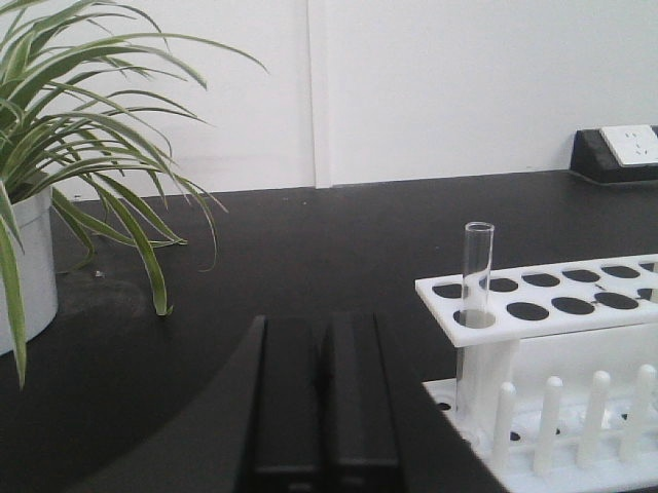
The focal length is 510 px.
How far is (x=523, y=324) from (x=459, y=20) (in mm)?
632

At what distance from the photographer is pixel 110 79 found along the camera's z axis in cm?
76.0

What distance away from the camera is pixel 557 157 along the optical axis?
89.2 cm

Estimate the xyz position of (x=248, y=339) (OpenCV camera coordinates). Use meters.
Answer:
(-0.014, 0.024, 0.105)

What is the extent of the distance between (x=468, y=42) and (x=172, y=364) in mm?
660

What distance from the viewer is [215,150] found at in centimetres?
82.0

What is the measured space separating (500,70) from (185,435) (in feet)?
2.82

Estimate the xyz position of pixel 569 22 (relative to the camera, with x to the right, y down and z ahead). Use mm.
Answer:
(396, -322, 808)

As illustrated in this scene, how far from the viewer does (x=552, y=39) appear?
81.5cm

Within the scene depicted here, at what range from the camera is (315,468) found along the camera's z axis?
74mm

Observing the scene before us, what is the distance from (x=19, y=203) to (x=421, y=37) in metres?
0.62

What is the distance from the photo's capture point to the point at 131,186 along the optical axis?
2.702ft

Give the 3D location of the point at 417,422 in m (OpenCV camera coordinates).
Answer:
(0.015, 0.030, 0.078)

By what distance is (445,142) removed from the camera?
2.821 feet

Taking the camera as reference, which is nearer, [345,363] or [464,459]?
[464,459]

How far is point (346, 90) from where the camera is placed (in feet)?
2.66

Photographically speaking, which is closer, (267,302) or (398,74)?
(267,302)

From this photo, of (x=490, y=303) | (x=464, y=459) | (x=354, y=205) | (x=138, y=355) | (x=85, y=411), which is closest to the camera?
(x=464, y=459)

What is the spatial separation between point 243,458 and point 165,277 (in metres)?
0.52

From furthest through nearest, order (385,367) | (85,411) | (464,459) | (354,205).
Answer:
(354,205)
(85,411)
(385,367)
(464,459)

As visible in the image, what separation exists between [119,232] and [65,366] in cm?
27.5

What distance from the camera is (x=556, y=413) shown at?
28.0 centimetres
